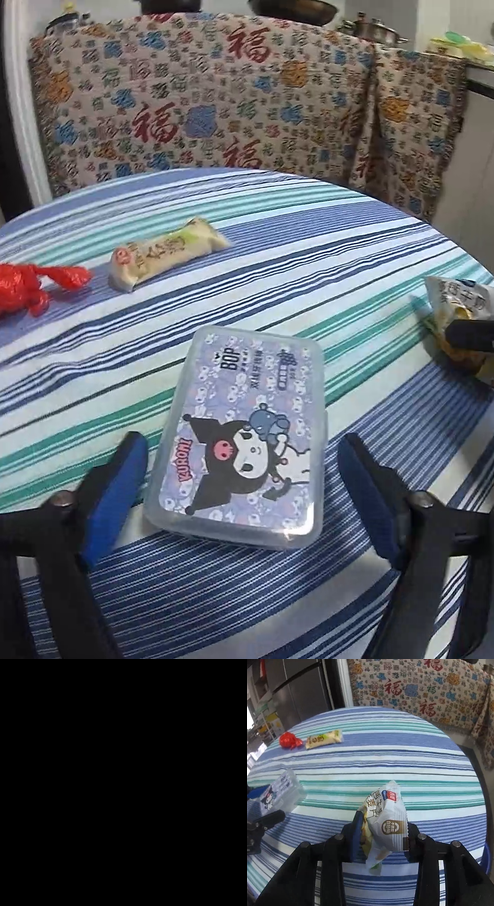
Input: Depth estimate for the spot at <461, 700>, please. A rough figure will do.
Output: 44 cm
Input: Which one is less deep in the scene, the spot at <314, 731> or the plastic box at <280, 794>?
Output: the plastic box at <280, 794>
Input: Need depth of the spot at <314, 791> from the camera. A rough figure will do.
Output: 17 cm
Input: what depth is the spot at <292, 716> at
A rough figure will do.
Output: 92 cm
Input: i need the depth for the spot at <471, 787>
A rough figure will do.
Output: 15 cm
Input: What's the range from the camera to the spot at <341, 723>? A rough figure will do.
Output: 30 cm
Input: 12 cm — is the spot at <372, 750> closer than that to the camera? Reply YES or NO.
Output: NO
